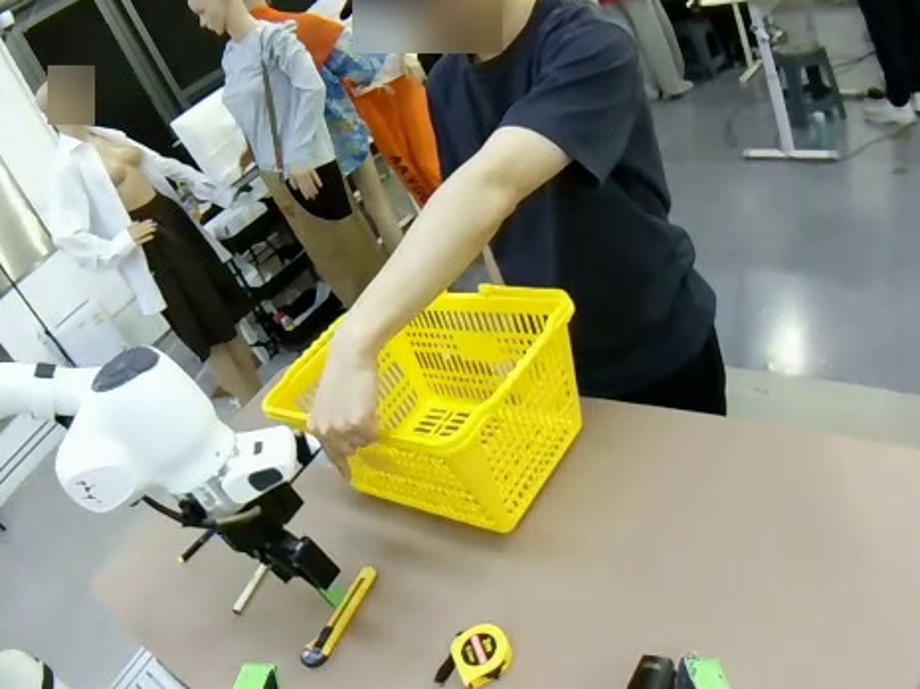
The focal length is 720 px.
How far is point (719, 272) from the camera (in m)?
2.67
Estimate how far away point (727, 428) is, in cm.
81.0
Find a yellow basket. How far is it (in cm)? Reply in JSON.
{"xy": [479, 416], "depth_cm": 69.4}
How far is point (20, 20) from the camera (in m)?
3.00
